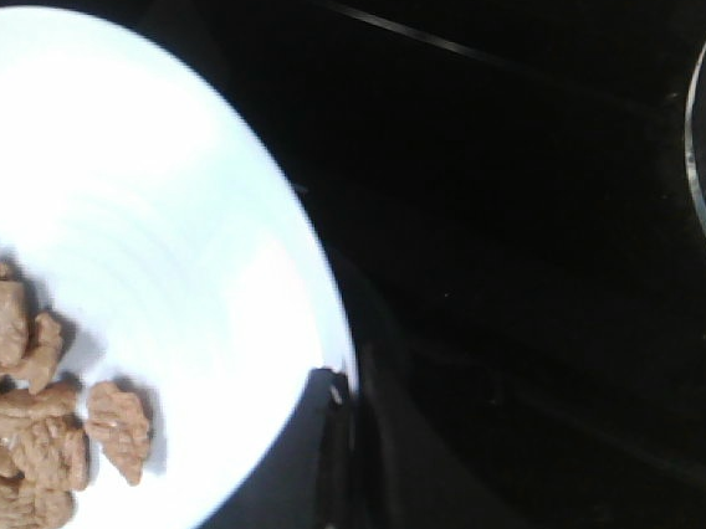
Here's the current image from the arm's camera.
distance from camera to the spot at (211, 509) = 0.134 meters
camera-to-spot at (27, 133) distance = 0.147 meters
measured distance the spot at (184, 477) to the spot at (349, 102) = 0.140 meters
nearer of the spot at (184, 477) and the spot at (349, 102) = the spot at (184, 477)
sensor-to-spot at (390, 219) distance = 0.212 meters
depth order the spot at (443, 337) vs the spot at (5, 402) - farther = the spot at (443, 337)
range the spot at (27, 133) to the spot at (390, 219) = 0.114 meters
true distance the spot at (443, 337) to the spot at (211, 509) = 0.096 meters
